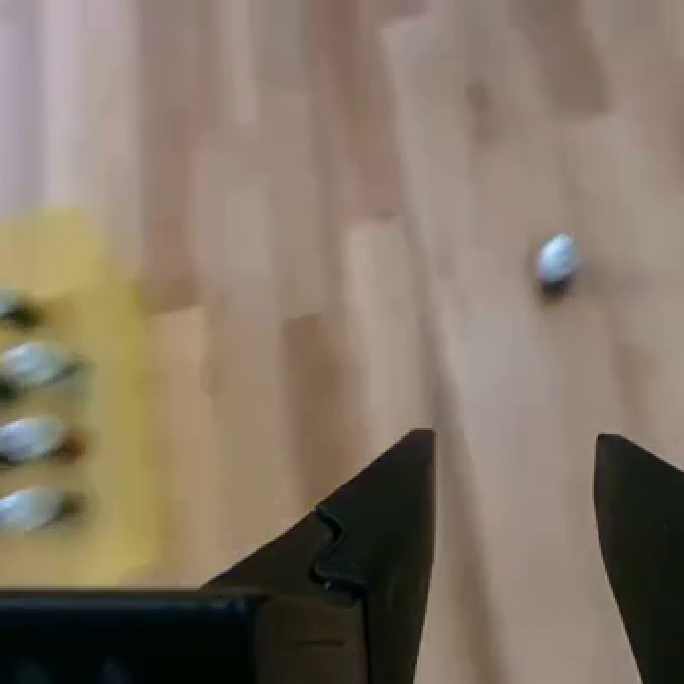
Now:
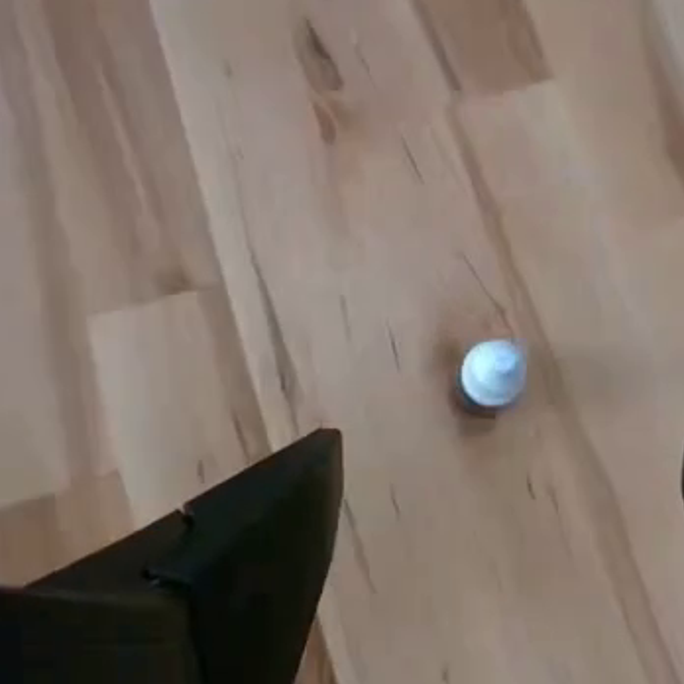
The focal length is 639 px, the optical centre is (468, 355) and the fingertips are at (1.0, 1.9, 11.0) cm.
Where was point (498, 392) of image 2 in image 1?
[558, 269]
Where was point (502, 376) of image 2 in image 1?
[561, 255]
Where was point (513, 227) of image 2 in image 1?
[582, 198]
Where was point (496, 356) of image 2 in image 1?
[558, 245]
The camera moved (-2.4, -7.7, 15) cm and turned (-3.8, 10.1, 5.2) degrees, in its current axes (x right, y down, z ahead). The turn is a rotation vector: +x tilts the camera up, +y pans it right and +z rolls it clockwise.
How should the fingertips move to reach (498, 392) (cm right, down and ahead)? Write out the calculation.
Same point in image 1: (558, 269)
Lens distortion: small
Without the rotation = (558, 269) rotated by (3.8, -10.1, -5.2) degrees = (435, 223)
Parallax in y = 223 - 392 = -169 px
Pixels from centre = 223 - 355 = -132 px
Depth = (focal length * move down - pixels from centre * move ahead) / parallax = (639 * (-7.7) - (-132) * 15) / (-169) = (-4920.3 - (-1980)) / (-169) = -2940.3 / (-169) = 17.4 cm
Right of the camera = (x - centre x) * depth / focal length = (498 - 468) * 17.4 / 639 = 0.8 cm
Down from the camera = (y - centre y) * depth / focal length = (392 - 355) * 17.4 / 639 = 1.0 cm
Offset = (right, down, depth) - fingertips = (0.8, 1.0, 17.4) - (1.0, 1.9, 11.0) = (-0.2, -0.9, 6.4) cm
Would the fingertips close on that exact spot? no
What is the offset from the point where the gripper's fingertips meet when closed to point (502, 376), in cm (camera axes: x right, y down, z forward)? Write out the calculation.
Same point in image 1: (561, 255)
Lens distortion: small
Without the rotation = (561, 255) rotated by (3.8, -10.1, -5.2) degrees = (437, 209)
Parallax in y = 209 - 376 = -167 px
Pixels from centre = 209 - 355 = -146 px
Depth = (focal length * move down - pixels from centre * move ahead) / parallax = (639 * (-7.7) - (-146) * 15) / (-167) = (-4920.3 - (-2190)) / (-167) = -2730.3 / (-167) = 16.3 cm
Right of the camera = (x - centre x) * depth / focal length = (502 - 468) * 16.3 / 639 = 0.9 cm
Down from the camera = (y - centre y) * depth / focal length = (376 - 355) * 16.3 / 639 = 0.5 cm
Offset = (right, down, depth) - fingertips = (0.9, 0.5, 16.3) - (1.0, 1.9, 11.0) = (-0.1, -1.4, 5.3) cm
Would the fingertips close on that exact spot? no
